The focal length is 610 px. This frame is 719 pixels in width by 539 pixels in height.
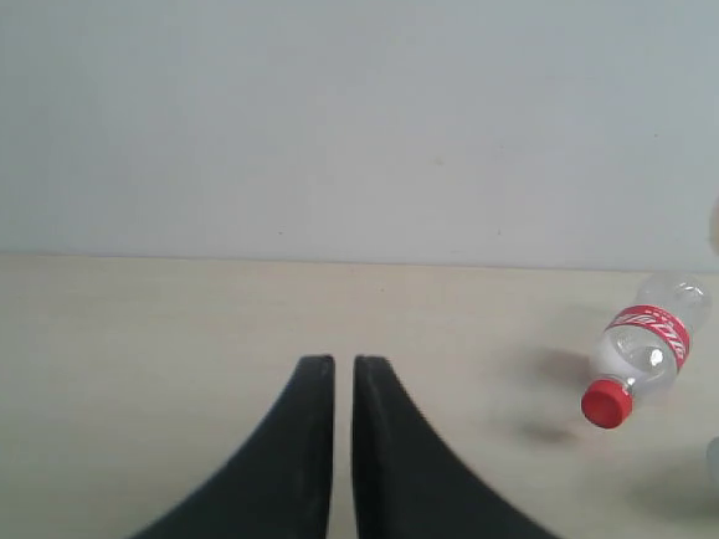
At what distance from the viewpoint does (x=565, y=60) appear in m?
0.592

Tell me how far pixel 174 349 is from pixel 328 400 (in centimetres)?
46.6

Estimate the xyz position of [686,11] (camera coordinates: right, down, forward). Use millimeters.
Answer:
(304, -241, 572)

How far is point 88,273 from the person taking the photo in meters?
0.656

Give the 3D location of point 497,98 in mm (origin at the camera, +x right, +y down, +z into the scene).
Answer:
(138, -171, 610)

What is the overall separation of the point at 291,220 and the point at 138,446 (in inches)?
12.36

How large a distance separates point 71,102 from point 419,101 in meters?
0.346

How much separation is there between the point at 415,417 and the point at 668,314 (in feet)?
1.553

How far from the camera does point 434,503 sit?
71mm

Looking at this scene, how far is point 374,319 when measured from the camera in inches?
23.63

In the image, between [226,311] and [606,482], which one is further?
[226,311]

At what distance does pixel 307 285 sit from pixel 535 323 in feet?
0.776

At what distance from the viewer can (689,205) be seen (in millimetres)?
683

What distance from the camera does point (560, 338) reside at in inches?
23.15

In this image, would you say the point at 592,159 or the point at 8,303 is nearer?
the point at 8,303

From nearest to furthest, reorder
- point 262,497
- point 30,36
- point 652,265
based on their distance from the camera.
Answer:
point 262,497 < point 30,36 < point 652,265

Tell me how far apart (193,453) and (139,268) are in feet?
1.001

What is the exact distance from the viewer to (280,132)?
62.1 cm

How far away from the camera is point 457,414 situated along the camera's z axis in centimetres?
47.9

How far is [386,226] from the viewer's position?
68.5 cm

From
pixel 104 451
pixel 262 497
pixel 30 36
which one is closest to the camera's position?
pixel 262 497

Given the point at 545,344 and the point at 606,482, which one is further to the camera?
the point at 545,344

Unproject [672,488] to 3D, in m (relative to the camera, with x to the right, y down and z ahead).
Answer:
(0.207, 0.145, 0.423)
